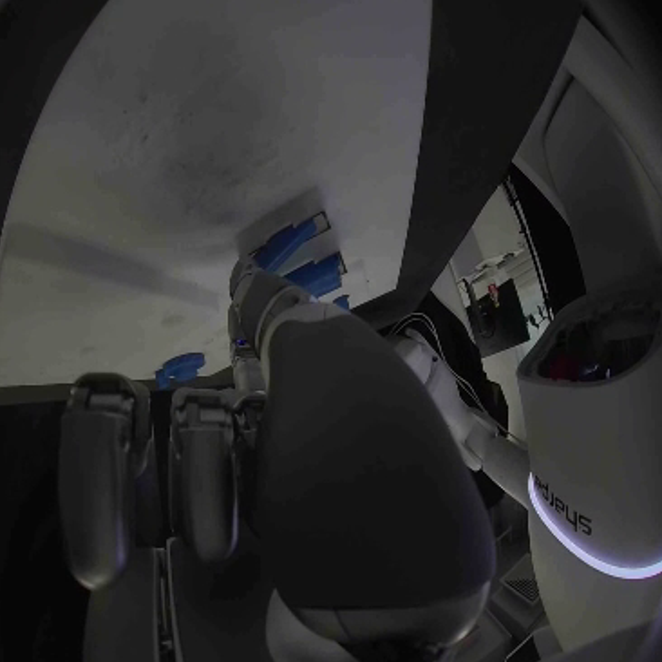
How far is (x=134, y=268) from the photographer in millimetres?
107

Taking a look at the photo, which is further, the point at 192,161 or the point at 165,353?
the point at 165,353

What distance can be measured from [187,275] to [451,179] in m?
0.205

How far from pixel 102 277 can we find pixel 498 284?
2.075 metres

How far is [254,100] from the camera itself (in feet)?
0.243

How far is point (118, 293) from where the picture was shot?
112 millimetres

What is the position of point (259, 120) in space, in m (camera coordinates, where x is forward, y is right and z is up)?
(0.082, -0.025, 0.068)

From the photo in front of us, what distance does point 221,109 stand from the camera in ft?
0.231

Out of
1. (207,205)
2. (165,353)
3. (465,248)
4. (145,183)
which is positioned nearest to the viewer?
(145,183)

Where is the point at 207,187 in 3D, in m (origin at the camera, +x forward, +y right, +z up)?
(0.096, -0.054, 0.055)

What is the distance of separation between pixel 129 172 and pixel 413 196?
0.180m

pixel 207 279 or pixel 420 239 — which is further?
pixel 420 239

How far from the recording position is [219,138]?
8.0 cm

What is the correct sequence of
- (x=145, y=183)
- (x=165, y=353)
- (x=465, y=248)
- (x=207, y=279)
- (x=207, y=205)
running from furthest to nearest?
(x=465, y=248) > (x=165, y=353) > (x=207, y=279) > (x=207, y=205) > (x=145, y=183)

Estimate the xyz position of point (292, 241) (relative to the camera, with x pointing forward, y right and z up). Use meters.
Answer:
(0.137, -0.022, 0.042)

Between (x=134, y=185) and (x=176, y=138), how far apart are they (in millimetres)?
25

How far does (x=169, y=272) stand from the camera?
128mm

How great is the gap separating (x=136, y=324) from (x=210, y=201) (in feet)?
0.374

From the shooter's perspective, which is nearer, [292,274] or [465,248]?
[292,274]

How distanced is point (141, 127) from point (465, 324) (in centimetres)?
183.3

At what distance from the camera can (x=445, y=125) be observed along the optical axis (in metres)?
0.120

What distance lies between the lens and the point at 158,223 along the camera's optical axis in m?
0.096

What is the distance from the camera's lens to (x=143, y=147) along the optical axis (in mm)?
64
